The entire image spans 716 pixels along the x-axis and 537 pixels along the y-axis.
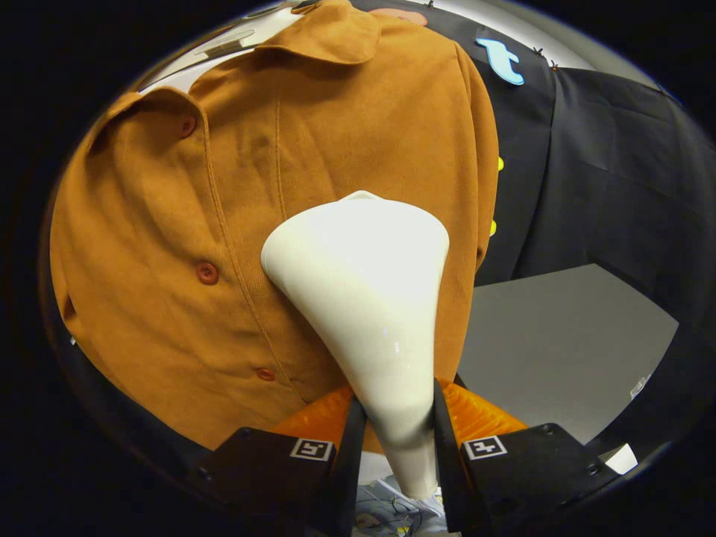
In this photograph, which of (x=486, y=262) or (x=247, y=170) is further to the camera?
(x=486, y=262)

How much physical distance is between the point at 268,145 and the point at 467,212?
13.1cm

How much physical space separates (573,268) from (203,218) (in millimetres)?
571

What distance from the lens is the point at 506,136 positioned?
0.57 meters

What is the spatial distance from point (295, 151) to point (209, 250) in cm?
7.7

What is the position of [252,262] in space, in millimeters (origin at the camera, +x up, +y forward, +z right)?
(4, 128, -59)

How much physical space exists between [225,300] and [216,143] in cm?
10.4

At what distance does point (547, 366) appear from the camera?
7.14 inches

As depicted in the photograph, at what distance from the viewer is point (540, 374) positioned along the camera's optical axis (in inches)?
6.92

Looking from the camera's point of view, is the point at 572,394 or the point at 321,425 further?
the point at 572,394

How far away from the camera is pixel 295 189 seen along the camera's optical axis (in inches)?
4.78

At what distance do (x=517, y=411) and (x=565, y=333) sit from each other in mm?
153

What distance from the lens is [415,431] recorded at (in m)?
0.09

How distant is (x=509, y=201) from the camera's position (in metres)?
0.71

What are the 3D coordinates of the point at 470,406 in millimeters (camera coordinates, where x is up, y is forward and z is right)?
(-77, 91, 51)

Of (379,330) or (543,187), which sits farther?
(543,187)

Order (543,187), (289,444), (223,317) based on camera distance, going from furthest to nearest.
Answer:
(543,187) → (223,317) → (289,444)

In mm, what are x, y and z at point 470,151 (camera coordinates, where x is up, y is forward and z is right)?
(93, 135, 72)

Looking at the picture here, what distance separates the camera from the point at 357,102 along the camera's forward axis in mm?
108

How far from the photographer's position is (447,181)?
13.9 cm

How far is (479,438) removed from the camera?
63 millimetres

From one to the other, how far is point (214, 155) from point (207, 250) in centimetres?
6.1

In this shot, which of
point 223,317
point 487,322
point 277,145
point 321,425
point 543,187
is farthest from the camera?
point 543,187
